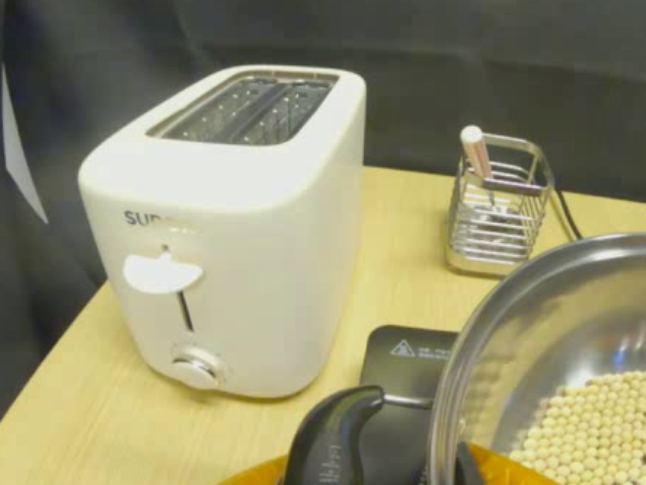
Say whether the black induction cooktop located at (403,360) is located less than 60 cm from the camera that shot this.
Yes
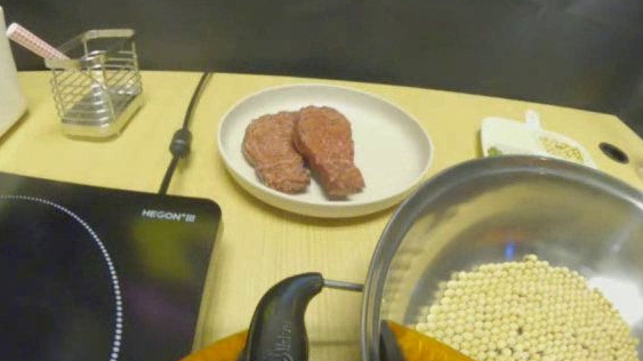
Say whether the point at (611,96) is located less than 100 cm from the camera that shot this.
Yes
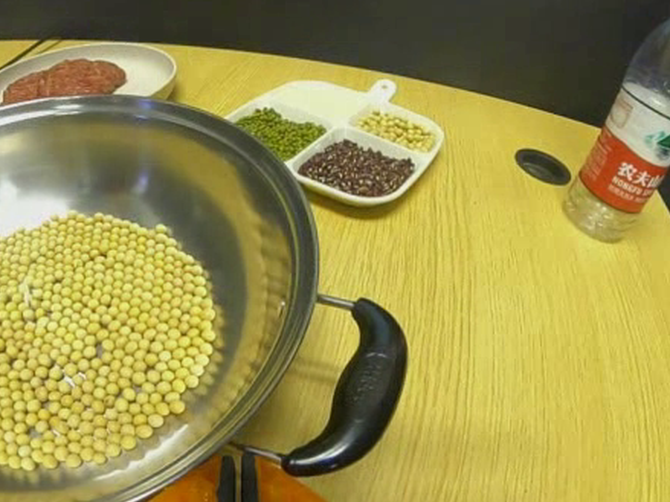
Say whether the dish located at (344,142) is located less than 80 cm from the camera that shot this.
Yes
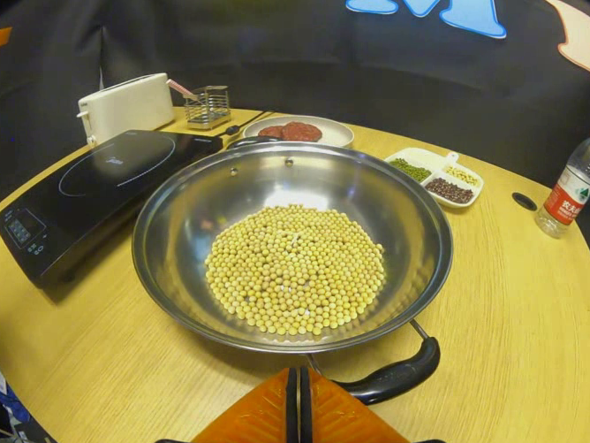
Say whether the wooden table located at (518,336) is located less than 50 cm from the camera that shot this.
Yes
